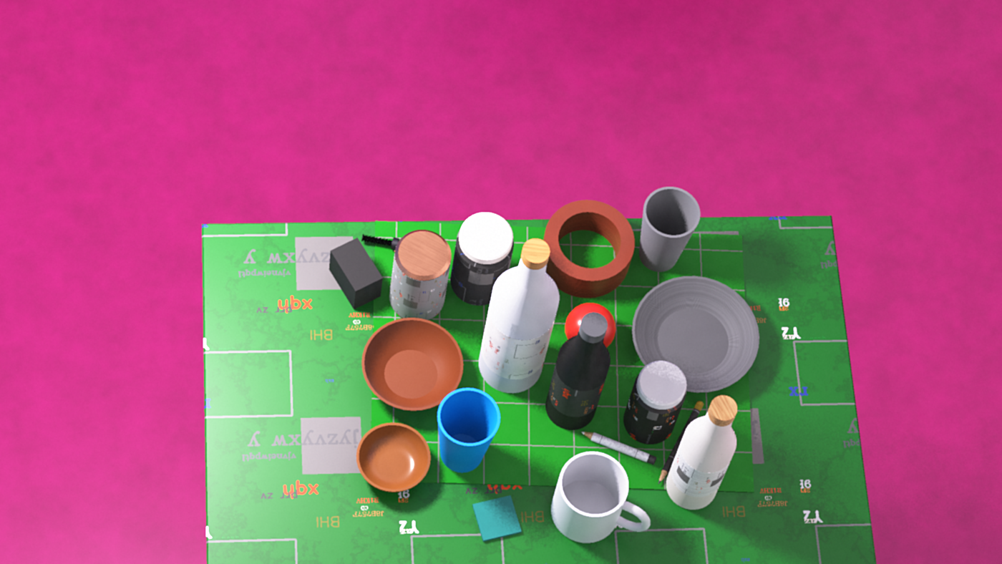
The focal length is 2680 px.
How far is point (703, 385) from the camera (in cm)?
318.3
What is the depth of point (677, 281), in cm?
323.5
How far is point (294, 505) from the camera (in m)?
3.092
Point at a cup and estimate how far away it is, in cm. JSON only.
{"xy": [667, 227], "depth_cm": 325.8}
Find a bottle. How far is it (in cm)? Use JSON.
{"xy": [703, 456], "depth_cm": 300.0}
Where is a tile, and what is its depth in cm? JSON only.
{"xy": [497, 518], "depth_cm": 310.2}
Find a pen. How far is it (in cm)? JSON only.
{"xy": [677, 444], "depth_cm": 315.7}
